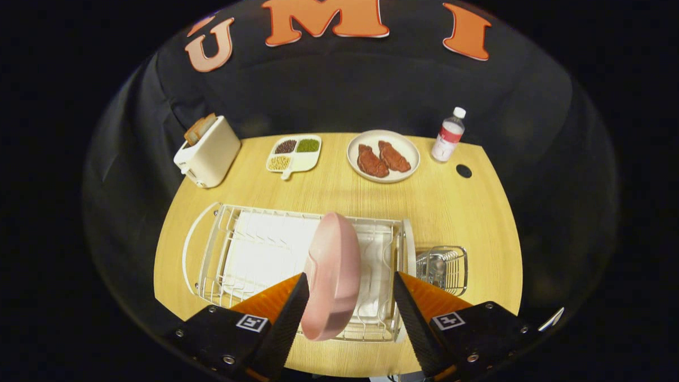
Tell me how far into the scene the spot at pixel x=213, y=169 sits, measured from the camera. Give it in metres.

Approx. 0.442 metres.

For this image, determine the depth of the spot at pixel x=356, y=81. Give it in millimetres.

Approx. 445 millimetres.

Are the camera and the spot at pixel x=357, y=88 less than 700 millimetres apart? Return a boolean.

True

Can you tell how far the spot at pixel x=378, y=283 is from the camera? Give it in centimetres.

Approx. 29.9 centimetres.

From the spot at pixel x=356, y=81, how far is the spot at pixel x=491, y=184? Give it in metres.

Approx. 0.528 metres.

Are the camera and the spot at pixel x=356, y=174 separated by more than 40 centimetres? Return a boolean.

True

